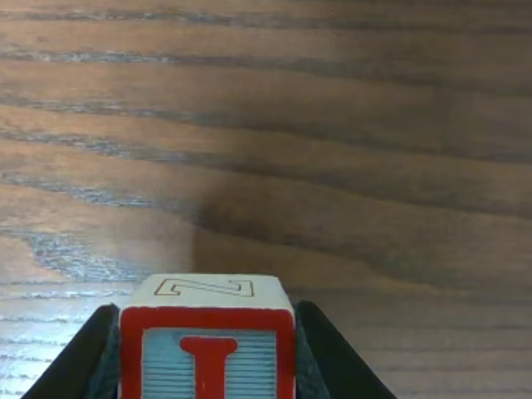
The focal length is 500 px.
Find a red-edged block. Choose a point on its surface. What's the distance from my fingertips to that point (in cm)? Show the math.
Where the fingertips would meet: pixel (197, 345), depth ≈ 9.5 cm
Red-edged block: pixel (208, 323), depth ≈ 8.1 cm
Ahead = object depth − fingertip depth = 8.1 − 9.5 = -1.4 cm
Right of the fingertips ≈ 0.2 cm
Down from the fingertips ≈ -0.9 cm
Distance = √(ahead² + right² + down²) = √((-1.4)² + 0.2² + (-0.9)²) = 1.7 cm
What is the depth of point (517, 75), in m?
0.13
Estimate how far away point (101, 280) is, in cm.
13.6
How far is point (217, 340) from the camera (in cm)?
8.0
